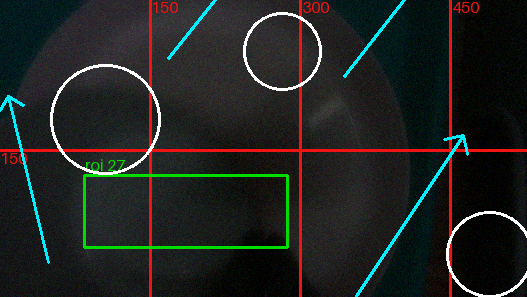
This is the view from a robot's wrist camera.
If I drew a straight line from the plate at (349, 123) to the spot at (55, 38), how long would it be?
Roughly 145 mm.

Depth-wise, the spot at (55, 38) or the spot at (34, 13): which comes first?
The spot at (55, 38).

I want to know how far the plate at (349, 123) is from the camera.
Roughly 134 mm.

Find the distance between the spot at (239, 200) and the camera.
Roughly 133 mm.

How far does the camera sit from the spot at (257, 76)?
Roughly 140 mm.

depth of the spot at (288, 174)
Roughly 138 mm.

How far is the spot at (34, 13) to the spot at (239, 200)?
Roughly 159 mm.

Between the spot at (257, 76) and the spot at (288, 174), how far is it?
Roughly 53 mm.

